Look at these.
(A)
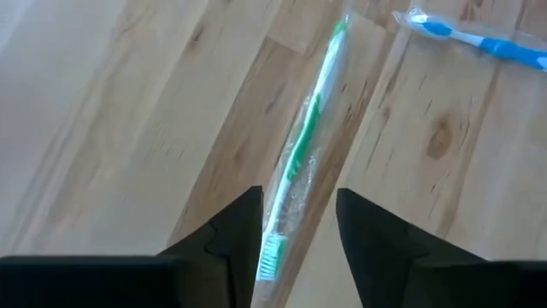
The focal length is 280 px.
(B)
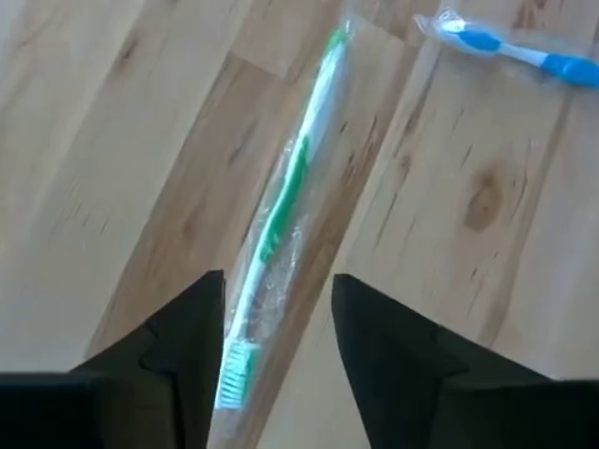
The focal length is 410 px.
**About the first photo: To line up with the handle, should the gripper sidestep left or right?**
right

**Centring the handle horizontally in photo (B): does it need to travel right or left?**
left

